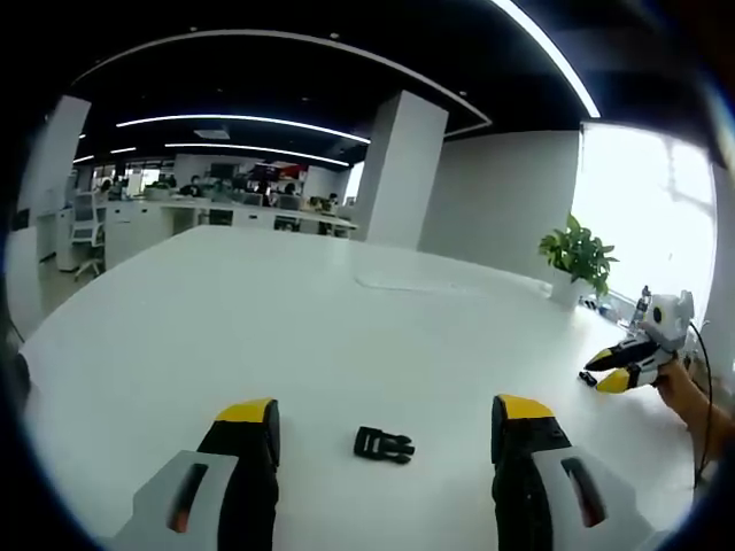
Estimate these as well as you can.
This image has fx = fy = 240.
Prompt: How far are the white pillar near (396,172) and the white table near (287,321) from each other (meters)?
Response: About 2.69 m

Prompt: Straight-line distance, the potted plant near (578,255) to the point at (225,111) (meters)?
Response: About 5.53 m

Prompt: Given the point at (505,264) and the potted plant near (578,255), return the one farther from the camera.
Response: The point at (505,264)

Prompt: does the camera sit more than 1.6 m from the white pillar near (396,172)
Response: Yes

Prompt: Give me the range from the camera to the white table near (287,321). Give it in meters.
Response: About 0.23 m

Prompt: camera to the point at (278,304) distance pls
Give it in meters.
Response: About 0.26 m

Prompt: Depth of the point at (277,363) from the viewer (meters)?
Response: About 0.16 m

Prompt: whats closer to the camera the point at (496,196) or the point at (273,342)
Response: The point at (273,342)

